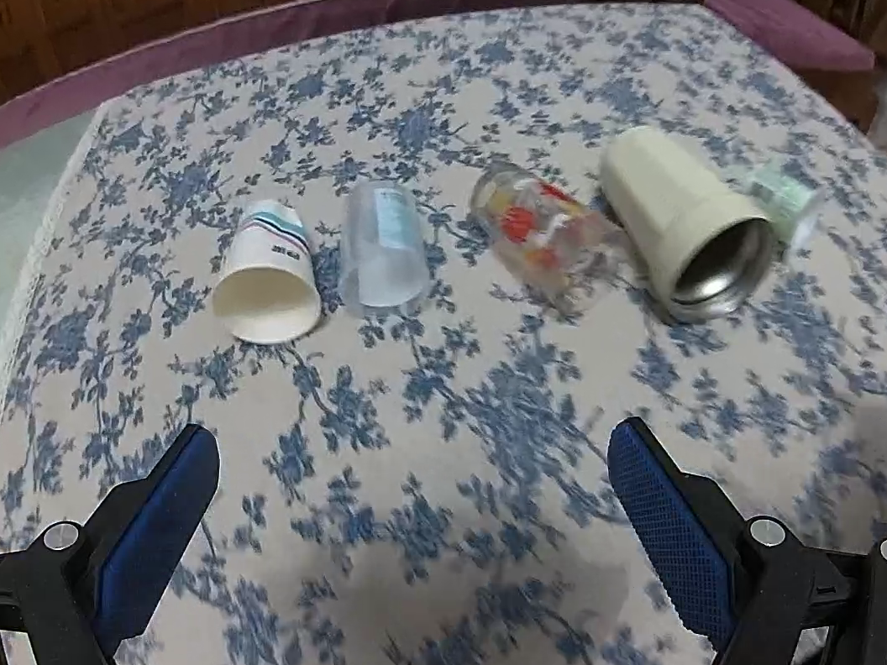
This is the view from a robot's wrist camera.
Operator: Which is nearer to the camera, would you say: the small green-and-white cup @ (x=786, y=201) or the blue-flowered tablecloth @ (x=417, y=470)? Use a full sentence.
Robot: Checking the small green-and-white cup @ (x=786, y=201) against the blue-flowered tablecloth @ (x=417, y=470), the one with less depth is the blue-flowered tablecloth.
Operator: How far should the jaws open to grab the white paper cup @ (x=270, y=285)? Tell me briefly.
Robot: The white paper cup @ (x=270, y=285) has a width of 6.4cm.
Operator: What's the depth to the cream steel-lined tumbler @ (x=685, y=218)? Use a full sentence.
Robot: From the viewpoint of this photo, the cream steel-lined tumbler @ (x=685, y=218) is 27.8cm away.
